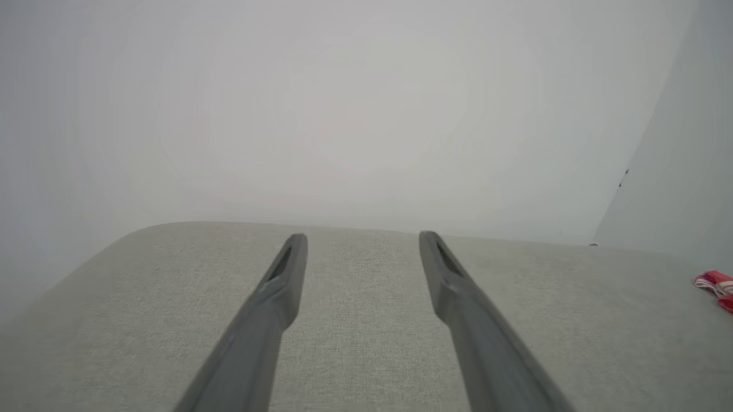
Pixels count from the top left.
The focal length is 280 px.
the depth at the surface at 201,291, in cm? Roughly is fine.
The surface at 201,291 is at a depth of 31 cm.
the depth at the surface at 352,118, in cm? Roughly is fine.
The surface at 352,118 is at a depth of 55 cm.
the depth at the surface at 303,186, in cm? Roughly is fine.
The surface at 303,186 is at a depth of 60 cm.
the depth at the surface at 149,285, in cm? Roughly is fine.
The surface at 149,285 is at a depth of 32 cm.
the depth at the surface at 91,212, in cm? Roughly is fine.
The surface at 91,212 is at a depth of 57 cm.
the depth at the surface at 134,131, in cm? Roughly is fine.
The surface at 134,131 is at a depth of 52 cm.
